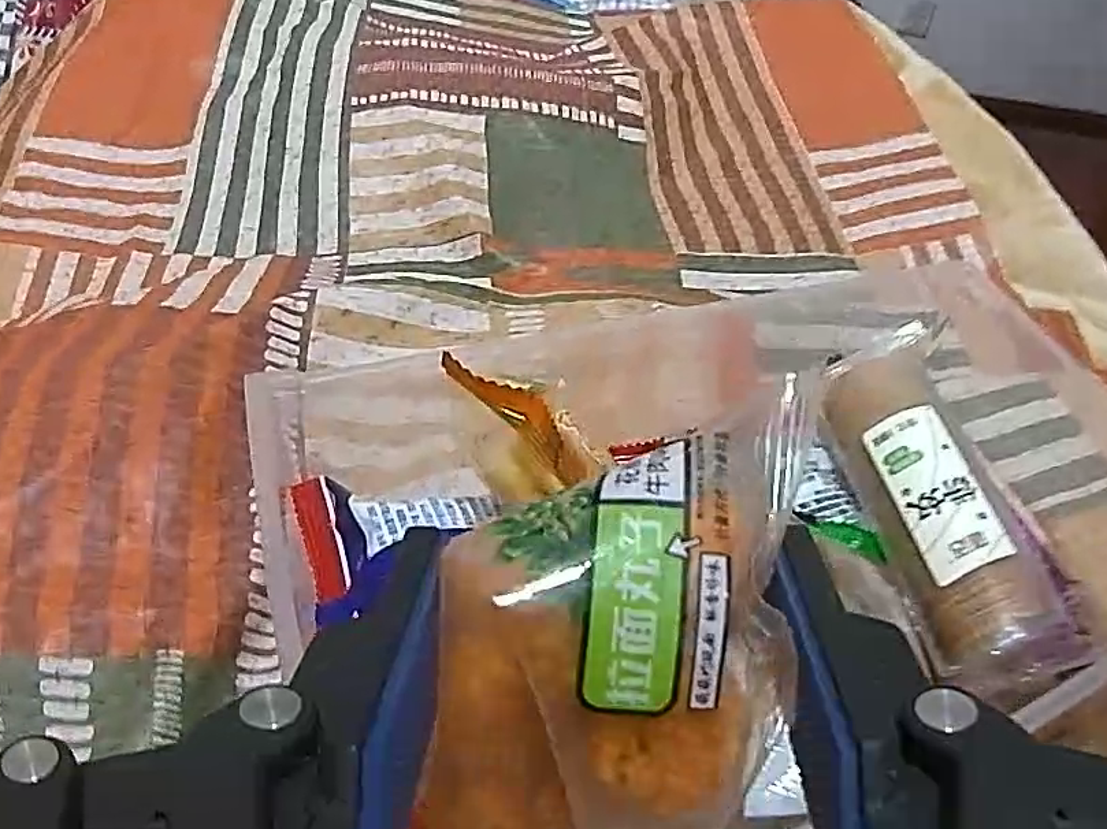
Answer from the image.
The photo places the green label at (x=638, y=572) at a depth of 0.105 m.
The green label at (x=638, y=572) has a width of 0.012 m.
